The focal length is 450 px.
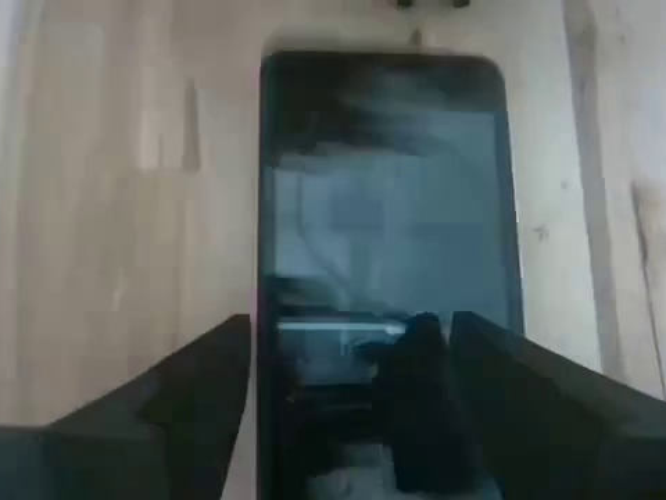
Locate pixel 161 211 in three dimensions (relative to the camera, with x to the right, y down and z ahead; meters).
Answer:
(-0.050, -0.011, 0.128)

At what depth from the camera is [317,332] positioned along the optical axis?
0.369 ft

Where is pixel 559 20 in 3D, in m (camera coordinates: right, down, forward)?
(0.077, -0.078, 0.157)

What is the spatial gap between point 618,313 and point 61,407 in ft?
0.53

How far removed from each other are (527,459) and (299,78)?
10.5 centimetres

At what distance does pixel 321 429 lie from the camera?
108 mm

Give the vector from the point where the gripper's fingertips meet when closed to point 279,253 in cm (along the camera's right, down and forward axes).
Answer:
(-1.8, -1.8, 0.6)

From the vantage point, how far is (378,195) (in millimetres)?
122

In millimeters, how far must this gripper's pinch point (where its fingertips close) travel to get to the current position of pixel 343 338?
5

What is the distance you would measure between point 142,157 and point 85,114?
2.2 centimetres

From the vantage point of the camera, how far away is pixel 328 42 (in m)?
0.14

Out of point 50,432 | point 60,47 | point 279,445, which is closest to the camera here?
point 50,432

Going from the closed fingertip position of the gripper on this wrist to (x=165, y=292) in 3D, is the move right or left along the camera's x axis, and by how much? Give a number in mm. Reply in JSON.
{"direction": "left", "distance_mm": 51}

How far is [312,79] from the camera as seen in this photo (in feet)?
0.41

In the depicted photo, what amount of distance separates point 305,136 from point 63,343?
0.284 ft

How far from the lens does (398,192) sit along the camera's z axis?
123 mm

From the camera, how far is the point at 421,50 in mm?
148

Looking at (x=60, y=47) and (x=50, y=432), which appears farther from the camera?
(x=60, y=47)

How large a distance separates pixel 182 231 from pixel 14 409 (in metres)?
0.06

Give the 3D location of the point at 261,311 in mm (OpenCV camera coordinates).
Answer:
(-18, 15, 113)

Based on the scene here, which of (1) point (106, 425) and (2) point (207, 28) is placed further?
(2) point (207, 28)

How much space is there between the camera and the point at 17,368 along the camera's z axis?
0.12 metres

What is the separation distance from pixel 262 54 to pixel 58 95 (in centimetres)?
6.3

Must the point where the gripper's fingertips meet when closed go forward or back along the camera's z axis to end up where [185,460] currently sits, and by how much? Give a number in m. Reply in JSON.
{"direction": "back", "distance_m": 0.046}

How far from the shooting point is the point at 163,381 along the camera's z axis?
0.07m

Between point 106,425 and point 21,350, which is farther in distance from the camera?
point 21,350

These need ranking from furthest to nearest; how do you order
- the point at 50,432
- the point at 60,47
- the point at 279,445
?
the point at 60,47, the point at 279,445, the point at 50,432
